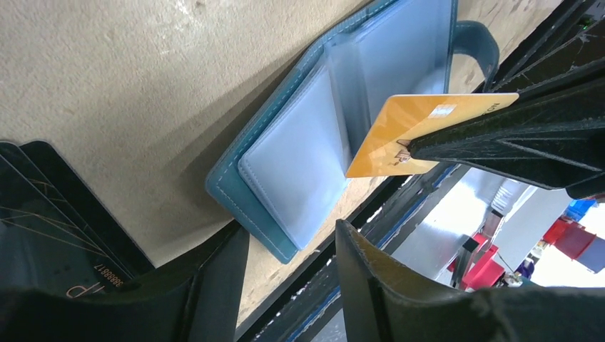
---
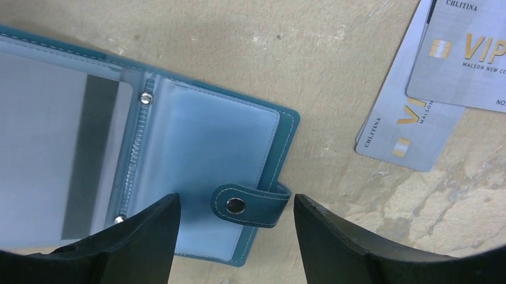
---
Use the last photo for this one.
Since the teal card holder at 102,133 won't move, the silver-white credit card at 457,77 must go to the left in the image to meet it.
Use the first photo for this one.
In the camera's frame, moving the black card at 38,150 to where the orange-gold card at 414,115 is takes 119 millimetres right, 17 millimetres up and 42 millimetres forward.
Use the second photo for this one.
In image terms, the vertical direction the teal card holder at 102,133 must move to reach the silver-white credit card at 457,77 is up.
